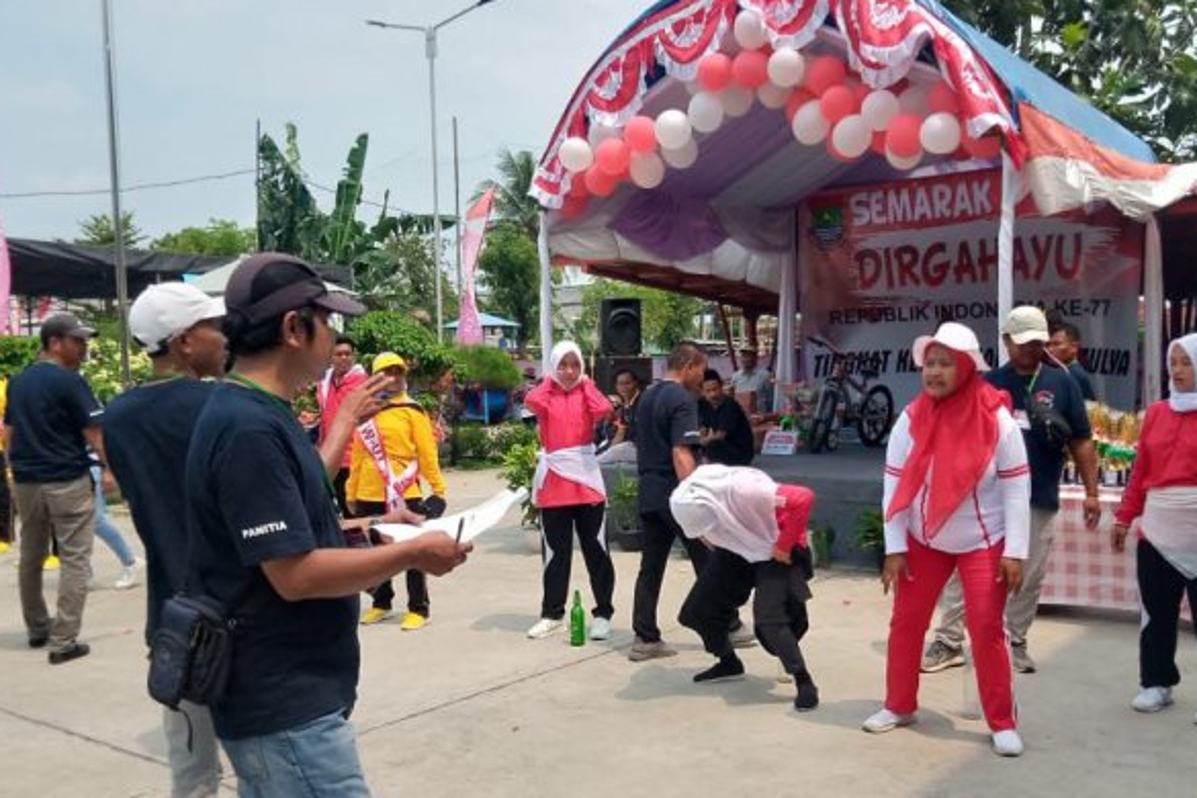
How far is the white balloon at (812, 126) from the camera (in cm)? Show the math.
Edges: (809, 100), (809, 146)
Physical size ~ 35.0 cm
Size in the image = 146 - 100 = 46 px
Focal length ~ 1130 px
Depth = focal length * physical size / size in the image = 1130 * 35.0 / 46 = 859.8 cm
